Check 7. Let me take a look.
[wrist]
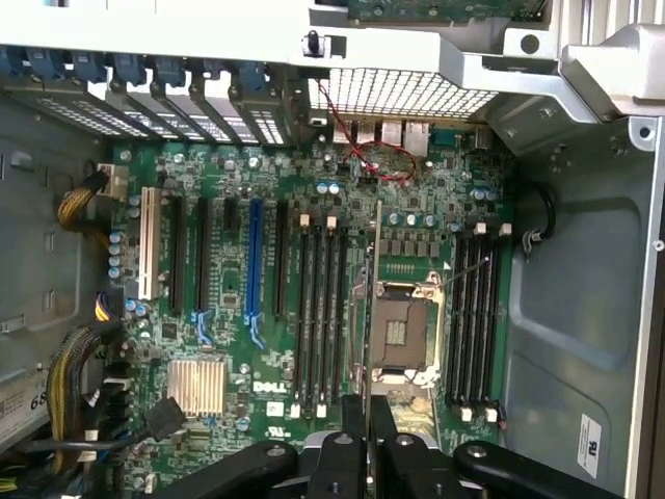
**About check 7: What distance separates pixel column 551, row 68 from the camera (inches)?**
It's 7.6 inches away.

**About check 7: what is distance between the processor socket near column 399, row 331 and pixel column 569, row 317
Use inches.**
About 4.9 inches apart.

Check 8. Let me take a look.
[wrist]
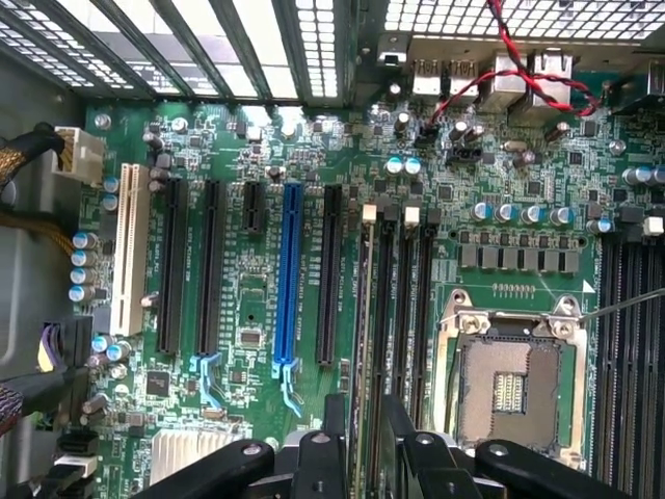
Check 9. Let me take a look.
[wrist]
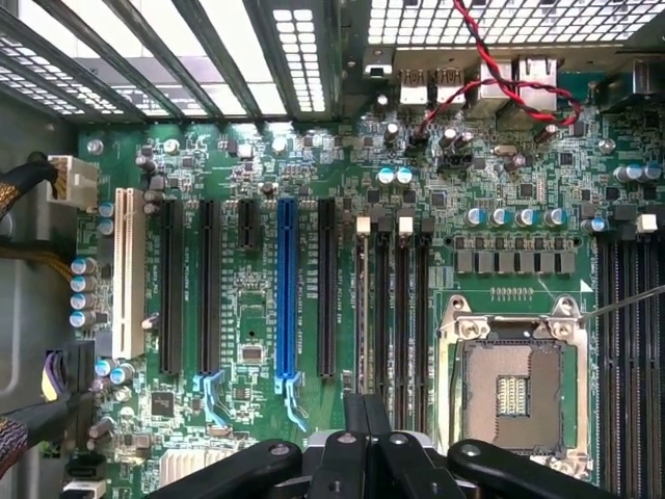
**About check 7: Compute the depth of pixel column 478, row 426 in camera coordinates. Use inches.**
Roughly 13.4 inches.

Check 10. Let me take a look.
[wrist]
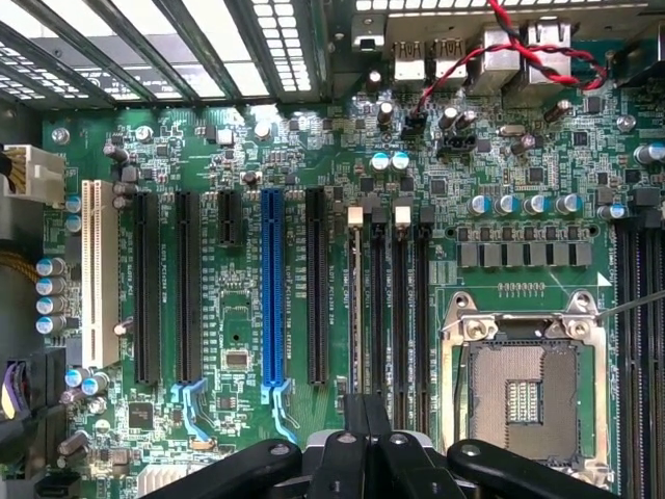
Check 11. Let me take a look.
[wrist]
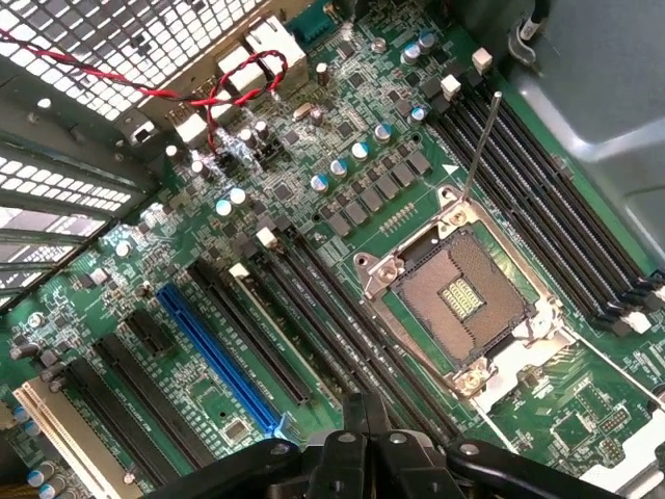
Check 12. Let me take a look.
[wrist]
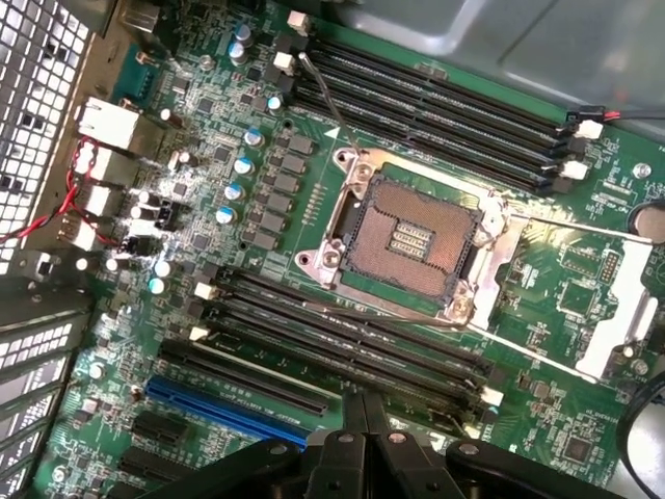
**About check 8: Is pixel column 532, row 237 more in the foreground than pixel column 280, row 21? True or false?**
False

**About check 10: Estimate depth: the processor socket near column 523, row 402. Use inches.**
It's 7.5 inches away.

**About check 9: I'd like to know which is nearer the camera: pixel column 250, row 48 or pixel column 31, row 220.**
Looks like pixel column 250, row 48.

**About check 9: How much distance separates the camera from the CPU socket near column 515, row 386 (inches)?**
8.2 inches.

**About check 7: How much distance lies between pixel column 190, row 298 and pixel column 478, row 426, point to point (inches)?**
Around 10.2 inches.

